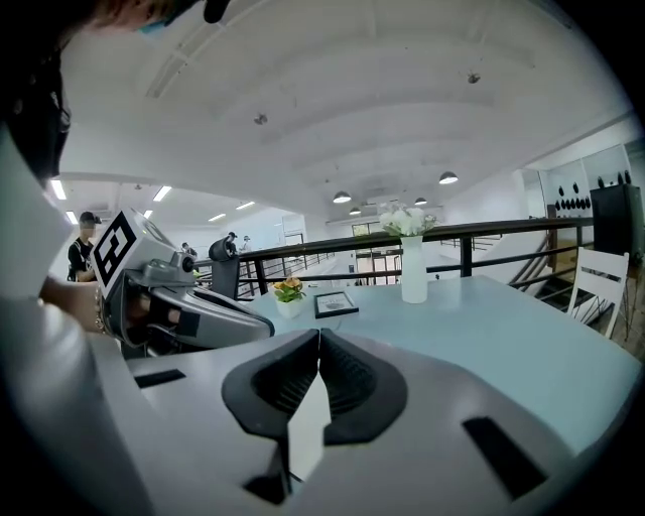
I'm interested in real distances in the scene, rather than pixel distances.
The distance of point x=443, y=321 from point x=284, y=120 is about 11.9 ft.
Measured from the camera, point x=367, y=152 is 11.8 ft away.
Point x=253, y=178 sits 9.7 ft from the camera.
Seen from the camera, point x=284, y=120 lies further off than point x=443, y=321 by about 6.6 ft.
